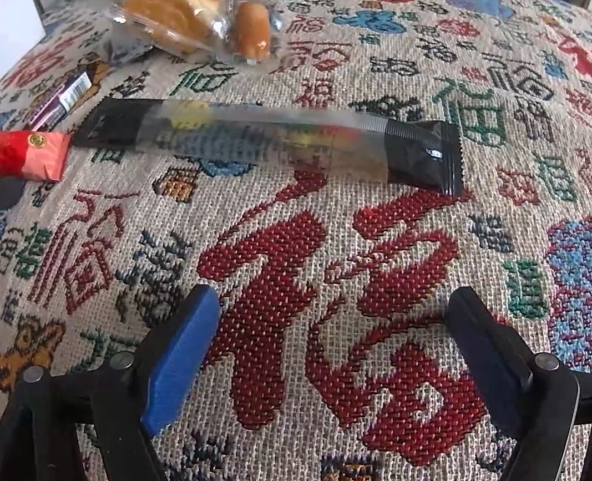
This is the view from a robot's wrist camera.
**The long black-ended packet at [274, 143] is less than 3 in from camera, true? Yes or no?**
No

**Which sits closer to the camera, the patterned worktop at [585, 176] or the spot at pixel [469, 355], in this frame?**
The spot at pixel [469, 355]

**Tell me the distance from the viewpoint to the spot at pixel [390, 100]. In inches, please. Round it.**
7 in

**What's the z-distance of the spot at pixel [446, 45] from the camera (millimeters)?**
210 mm

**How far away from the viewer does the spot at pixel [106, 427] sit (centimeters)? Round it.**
5 cm

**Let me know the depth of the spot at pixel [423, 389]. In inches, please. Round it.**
4 in

